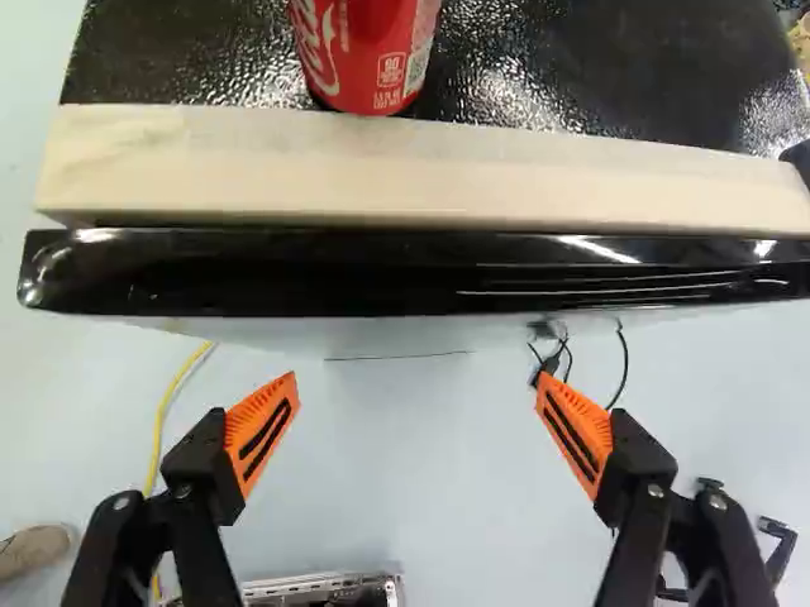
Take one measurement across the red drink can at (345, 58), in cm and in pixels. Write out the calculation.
True size: about 5.9 cm
Opposite edges: (299, 58), (429, 58)
Size in the image = 429 - 299 = 130 px
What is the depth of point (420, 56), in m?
0.131
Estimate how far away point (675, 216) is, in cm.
16.9
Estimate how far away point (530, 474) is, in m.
0.947
